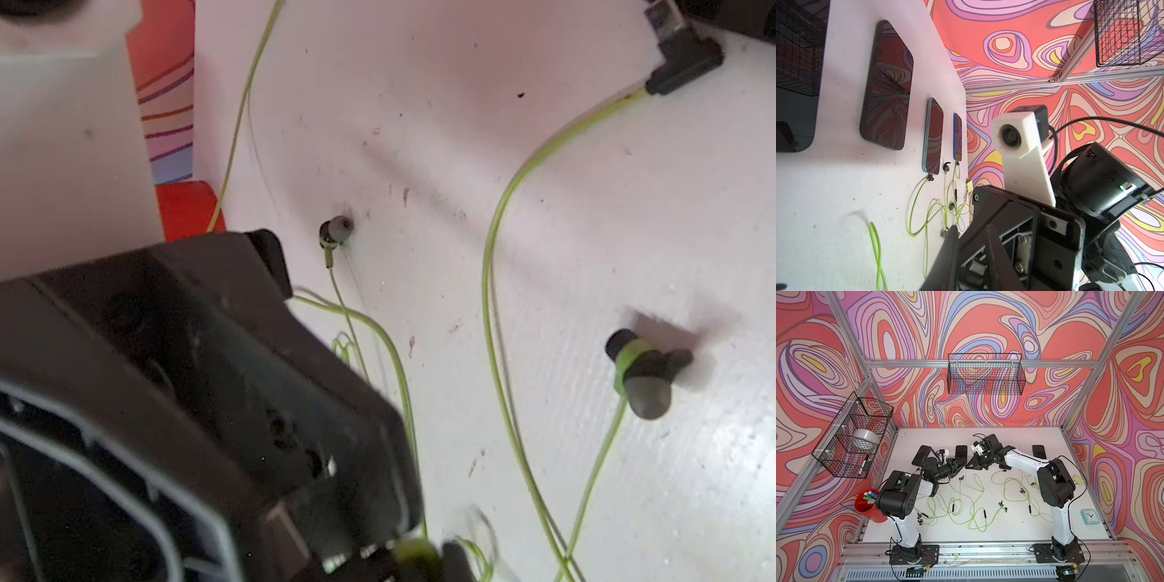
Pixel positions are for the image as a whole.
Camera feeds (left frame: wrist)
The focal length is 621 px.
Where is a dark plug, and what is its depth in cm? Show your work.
Pixel: (676, 52)
Opposite edges: (649, 3), (691, 81)
Size in pixels = √((691 − 649)² + (81 − 3)²) = 89 px
Real size ≈ 2.2 cm
Depth = focal length × real size ÷ size in pixels = 621 × 2.2 ÷ 89 = 15.4 cm
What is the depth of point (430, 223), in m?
0.268
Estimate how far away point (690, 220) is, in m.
0.170
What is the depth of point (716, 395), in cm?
16.9
